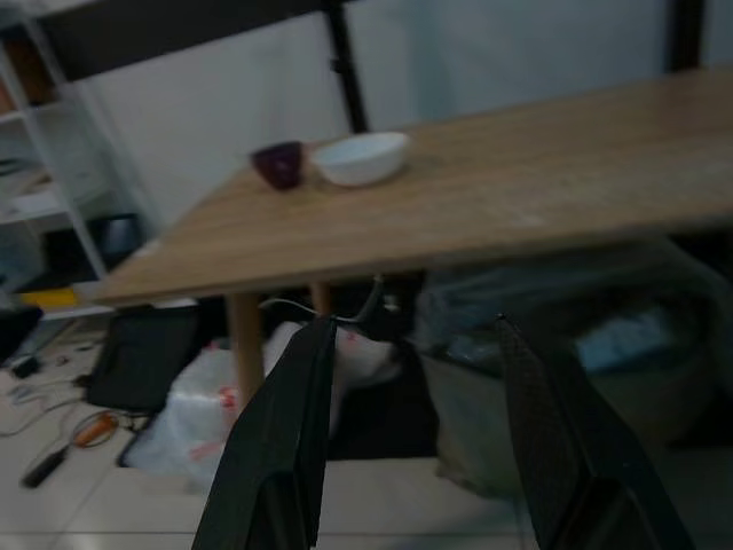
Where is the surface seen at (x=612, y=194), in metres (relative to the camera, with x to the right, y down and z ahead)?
(0.256, -0.078, 0.484)

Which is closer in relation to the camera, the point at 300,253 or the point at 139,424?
the point at 300,253

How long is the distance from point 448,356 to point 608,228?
398 millimetres

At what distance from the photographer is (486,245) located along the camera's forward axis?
0.45 m

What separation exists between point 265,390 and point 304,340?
13mm

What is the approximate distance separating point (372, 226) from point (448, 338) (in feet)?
1.03

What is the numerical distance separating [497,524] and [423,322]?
1.371ft

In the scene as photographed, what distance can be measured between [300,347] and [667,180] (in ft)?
1.71

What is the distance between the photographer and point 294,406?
7.5 centimetres

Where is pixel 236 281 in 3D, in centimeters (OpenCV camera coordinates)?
(-14.3, 1.3, 51.1)

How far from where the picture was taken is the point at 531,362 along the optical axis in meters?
0.09

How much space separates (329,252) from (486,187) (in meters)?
0.22

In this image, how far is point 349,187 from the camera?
703 millimetres

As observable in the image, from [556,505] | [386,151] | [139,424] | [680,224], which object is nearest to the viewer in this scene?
[556,505]

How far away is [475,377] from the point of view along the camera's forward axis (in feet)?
2.43

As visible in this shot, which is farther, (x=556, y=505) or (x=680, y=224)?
(x=680, y=224)

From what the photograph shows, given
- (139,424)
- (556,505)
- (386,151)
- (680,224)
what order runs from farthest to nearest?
1. (139,424)
2. (386,151)
3. (680,224)
4. (556,505)

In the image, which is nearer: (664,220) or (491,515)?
(664,220)

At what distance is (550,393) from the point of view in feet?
0.26

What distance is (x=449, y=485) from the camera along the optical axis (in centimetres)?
95.7

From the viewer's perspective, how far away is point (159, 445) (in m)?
1.01

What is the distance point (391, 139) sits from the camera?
0.74m

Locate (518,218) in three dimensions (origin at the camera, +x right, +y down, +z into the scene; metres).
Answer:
(0.158, -0.053, 0.487)
